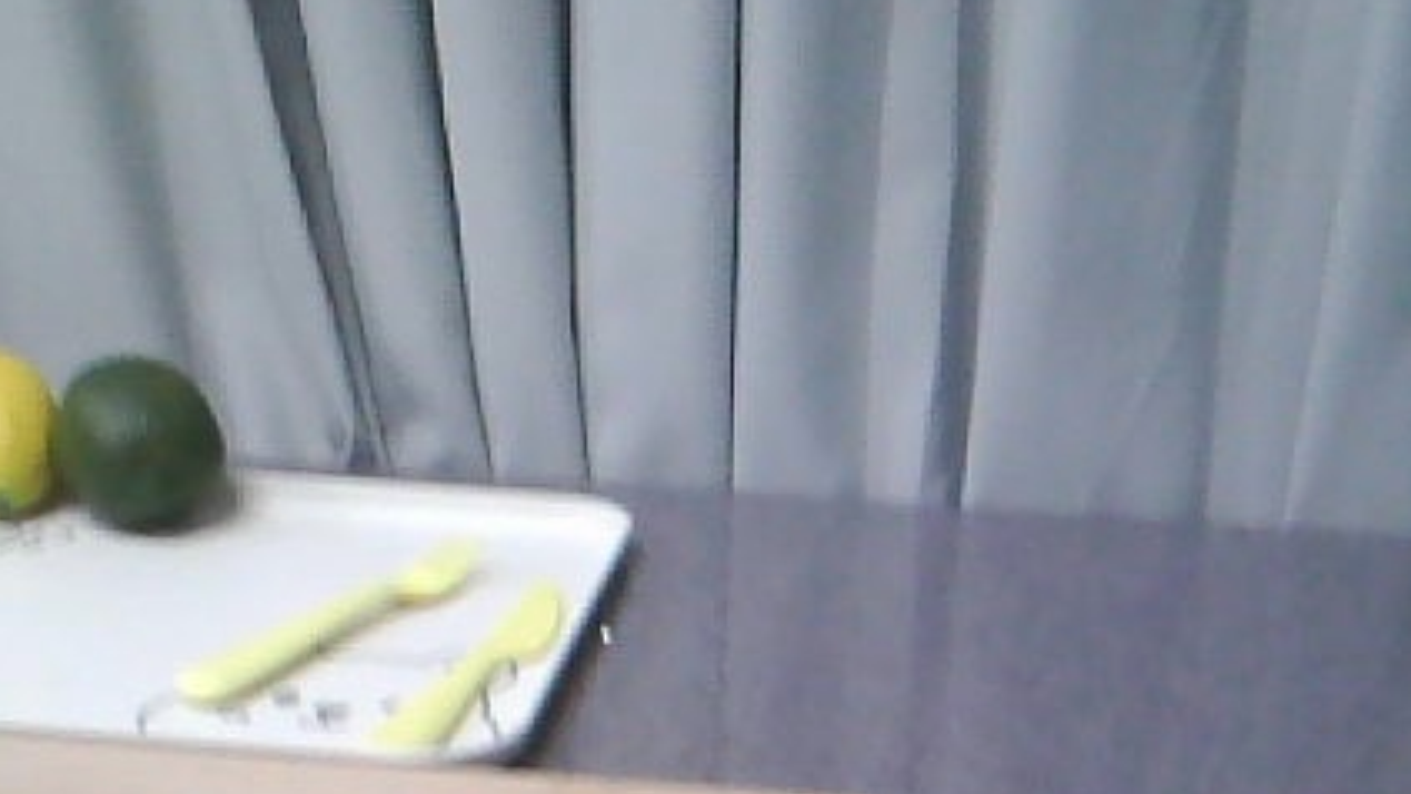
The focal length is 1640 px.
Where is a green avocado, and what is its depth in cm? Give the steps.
Location: (138, 438)
Edges: (138, 358), (138, 528)
Size in pixels = 528 − 358 = 170 px
True size ≈ 7.2 cm
Distance from the camera = focal length × true size / size in pixels = 1640 × 7.2 / 170 = 69.5 cm
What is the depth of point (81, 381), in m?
0.689
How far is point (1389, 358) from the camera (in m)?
0.738
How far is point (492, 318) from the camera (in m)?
0.792
